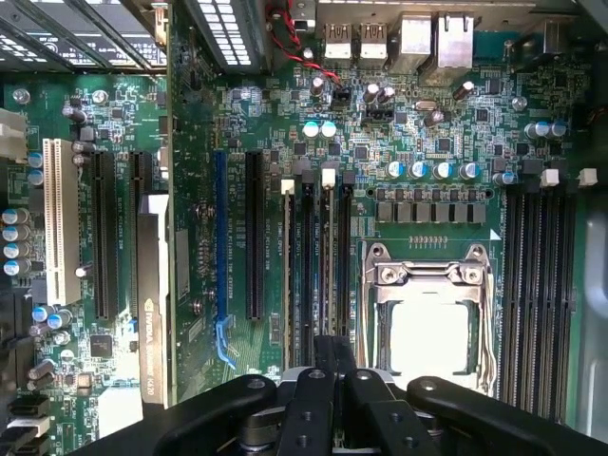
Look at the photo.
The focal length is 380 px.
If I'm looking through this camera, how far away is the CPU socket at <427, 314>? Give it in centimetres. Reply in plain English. In camera coordinates, the CPU socket at <427, 314> has a depth of 20.4 centimetres.
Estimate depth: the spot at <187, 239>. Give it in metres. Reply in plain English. The estimated depth of the spot at <187, 239> from the camera is 0.149 metres.
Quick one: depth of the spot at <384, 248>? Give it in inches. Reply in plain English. From where the picture was taken, the spot at <384, 248> is about 8.1 inches away.
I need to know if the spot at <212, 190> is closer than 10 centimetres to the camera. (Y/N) N
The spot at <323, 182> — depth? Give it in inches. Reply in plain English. Looking through the camera, the spot at <323, 182> is about 7.4 inches away.
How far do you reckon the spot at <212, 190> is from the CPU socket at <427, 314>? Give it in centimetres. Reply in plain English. The 3D distance between the spot at <212, 190> and the CPU socket at <427, 314> comes to 13.2 centimetres.
